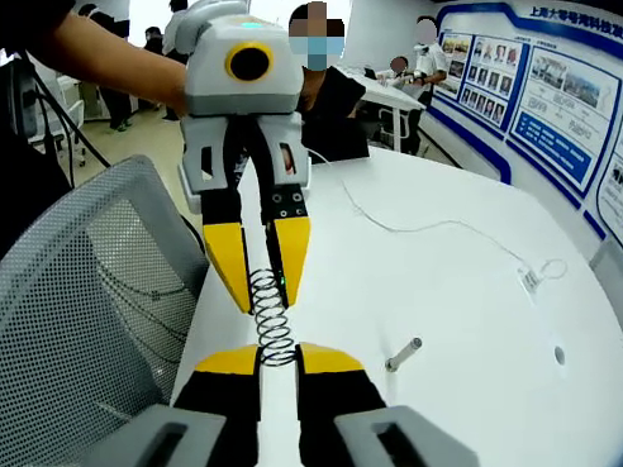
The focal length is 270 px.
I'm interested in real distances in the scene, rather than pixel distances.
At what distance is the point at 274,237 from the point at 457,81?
4167 mm

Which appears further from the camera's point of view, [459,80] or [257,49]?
[459,80]

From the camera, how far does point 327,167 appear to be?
1.964 feet

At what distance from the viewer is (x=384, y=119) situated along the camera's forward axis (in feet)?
7.212

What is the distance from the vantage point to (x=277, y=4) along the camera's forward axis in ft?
10.366

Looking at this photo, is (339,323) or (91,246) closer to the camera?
(91,246)

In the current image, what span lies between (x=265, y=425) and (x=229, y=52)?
0.941 feet

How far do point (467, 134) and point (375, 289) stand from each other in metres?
3.503

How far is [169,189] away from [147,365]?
1744 millimetres

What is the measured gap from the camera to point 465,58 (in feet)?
8.815

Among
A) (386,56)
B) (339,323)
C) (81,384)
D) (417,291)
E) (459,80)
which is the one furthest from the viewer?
(386,56)

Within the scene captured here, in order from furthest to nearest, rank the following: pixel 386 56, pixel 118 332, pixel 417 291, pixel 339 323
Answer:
pixel 386 56 → pixel 417 291 → pixel 339 323 → pixel 118 332

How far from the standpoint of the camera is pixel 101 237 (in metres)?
0.191

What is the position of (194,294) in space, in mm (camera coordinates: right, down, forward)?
(-152, 82, 321)

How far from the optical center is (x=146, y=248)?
249 mm

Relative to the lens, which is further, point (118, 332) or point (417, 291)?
point (417, 291)

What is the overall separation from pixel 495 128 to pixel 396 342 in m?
3.167

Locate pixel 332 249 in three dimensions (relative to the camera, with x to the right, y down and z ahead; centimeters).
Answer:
(3.1, 2.4, 39.3)

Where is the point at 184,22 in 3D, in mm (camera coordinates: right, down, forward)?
(-76, -134, 114)

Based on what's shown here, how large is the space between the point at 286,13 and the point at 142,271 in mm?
4754

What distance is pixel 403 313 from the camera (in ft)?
1.067

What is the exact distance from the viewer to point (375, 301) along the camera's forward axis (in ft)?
1.091

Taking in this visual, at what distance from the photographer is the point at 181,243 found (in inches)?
11.45
